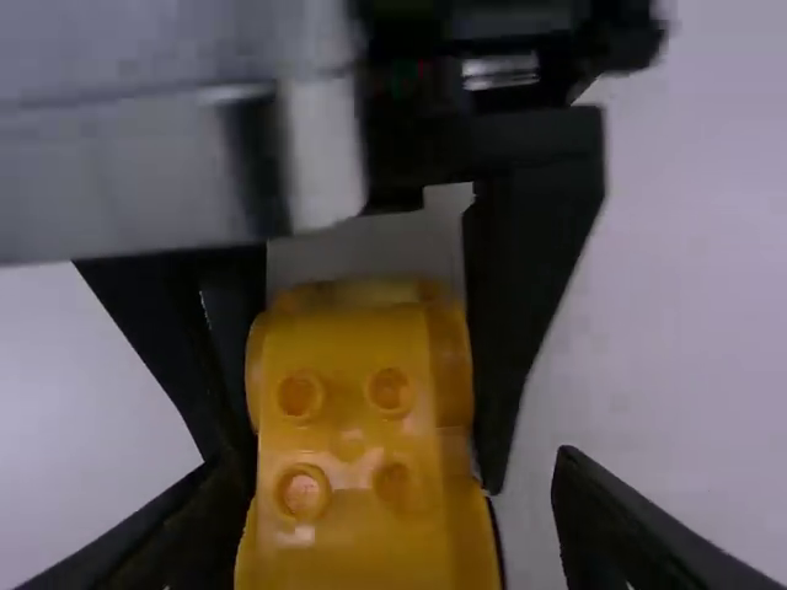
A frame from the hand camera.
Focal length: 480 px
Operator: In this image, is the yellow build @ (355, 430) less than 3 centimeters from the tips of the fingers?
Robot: Yes.
